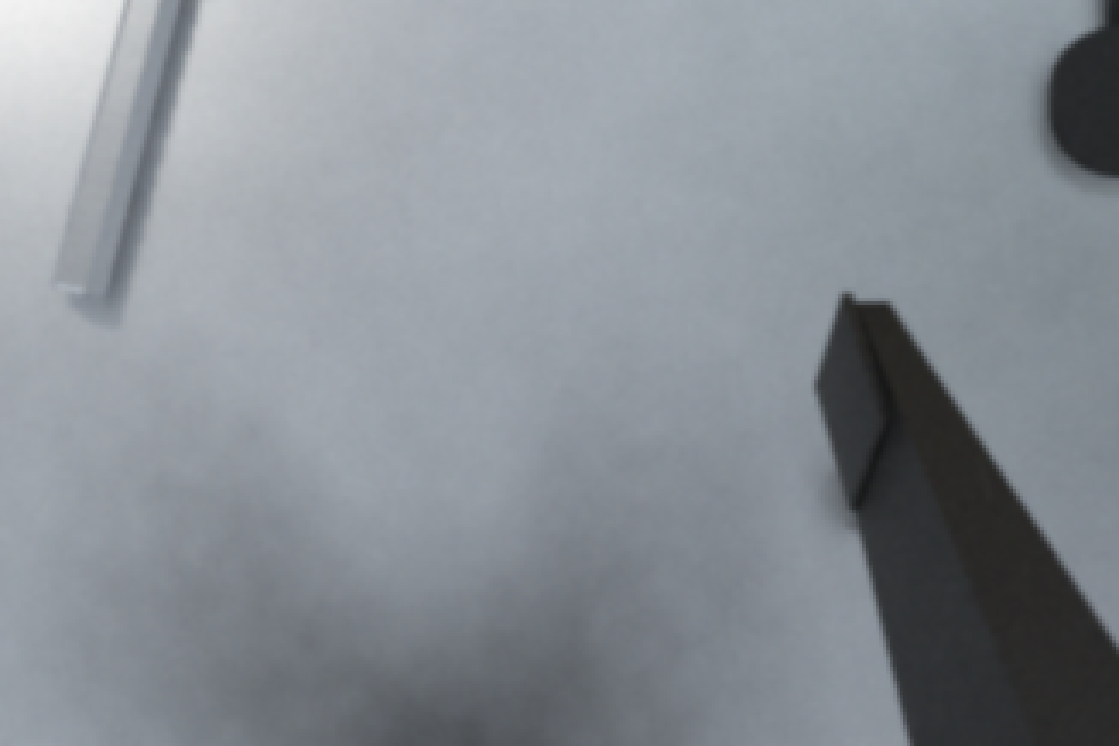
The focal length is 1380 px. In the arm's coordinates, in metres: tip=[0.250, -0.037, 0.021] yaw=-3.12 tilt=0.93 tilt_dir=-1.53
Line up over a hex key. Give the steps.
Hex key: pixel (124, 76)
Spot straight below the gripper: (379, 383)
Offset right in the picture ~ -0.043 m
Offset up in the picture ~ 0.052 m
Picture right, in the arm's axes = (cos(yaw), sin(yaw)) = (cos(-3.12), sin(-3.12)) = (-1.000, -0.022)
Picture up, in the arm's axes = (-sin(yaw), cos(yaw)) = (0.022, -1.000)
Move = offset right * picture right + offset up * picture up = -0.043 * (-1.000, -0.022) + 0.052 * (0.022, -1.000) = (0.044, -0.051) m
New position = tip + move = (0.250, -0.037) + (0.044, -0.051) = (0.294, -0.088) m
Distance to move = sqrt(0.044**2 + (-0.051)**2) = 0.067 m
Lined up before moving (within 0.02 m)? 0.067 >= 0.02, so no
